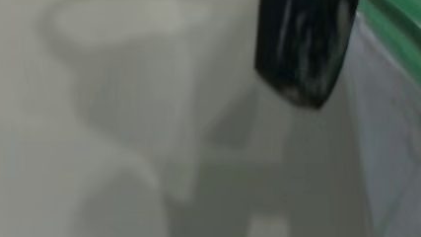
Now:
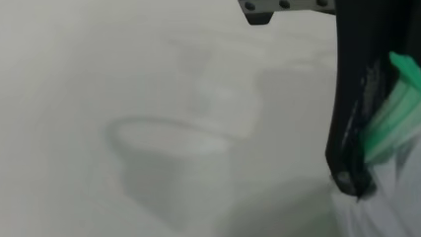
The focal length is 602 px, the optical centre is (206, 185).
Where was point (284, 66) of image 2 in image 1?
out of view
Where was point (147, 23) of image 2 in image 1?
out of view
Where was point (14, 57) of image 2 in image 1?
out of view
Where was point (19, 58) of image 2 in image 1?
out of view
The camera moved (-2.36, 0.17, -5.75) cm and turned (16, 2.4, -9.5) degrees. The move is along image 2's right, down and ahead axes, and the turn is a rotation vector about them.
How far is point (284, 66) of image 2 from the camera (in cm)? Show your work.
In image 1: out of view, so can't triangulate
Depth ~ 33.7 cm
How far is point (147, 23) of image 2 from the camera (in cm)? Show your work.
In image 1: out of view, so can't triangulate
Depth ~ 36.7 cm
